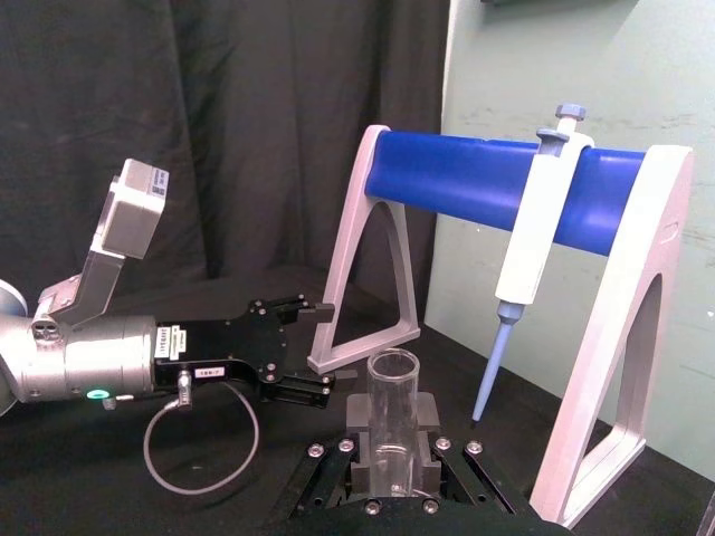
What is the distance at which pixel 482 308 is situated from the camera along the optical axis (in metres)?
0.973

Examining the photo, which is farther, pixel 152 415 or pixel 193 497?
pixel 152 415

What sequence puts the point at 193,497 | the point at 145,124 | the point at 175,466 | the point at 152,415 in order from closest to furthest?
1. the point at 193,497
2. the point at 175,466
3. the point at 152,415
4. the point at 145,124

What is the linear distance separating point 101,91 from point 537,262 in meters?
0.616

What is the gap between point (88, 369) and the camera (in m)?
0.298

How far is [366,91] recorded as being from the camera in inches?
32.44

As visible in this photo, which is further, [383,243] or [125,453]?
[383,243]

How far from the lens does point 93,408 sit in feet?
1.466

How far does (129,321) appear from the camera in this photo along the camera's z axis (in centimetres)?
32.4

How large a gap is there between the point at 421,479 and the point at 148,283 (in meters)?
0.705

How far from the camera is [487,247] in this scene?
0.918m

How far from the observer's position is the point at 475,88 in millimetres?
847

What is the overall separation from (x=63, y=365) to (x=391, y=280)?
77.8cm

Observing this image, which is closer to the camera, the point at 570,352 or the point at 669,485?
the point at 669,485

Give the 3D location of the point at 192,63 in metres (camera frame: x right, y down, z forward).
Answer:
(-0.249, -0.313, 0.664)

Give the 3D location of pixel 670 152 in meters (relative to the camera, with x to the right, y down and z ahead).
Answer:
(0.191, -0.071, 0.264)

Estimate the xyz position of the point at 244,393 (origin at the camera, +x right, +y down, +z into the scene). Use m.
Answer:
(-0.117, 0.130, 0.459)

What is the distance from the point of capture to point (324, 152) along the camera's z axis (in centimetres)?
82.7

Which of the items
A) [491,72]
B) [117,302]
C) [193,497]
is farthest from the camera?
[491,72]

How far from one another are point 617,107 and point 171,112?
0.670 m

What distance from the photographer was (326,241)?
90.0 cm

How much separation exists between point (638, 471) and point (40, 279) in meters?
0.789

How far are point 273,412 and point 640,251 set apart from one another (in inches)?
13.98
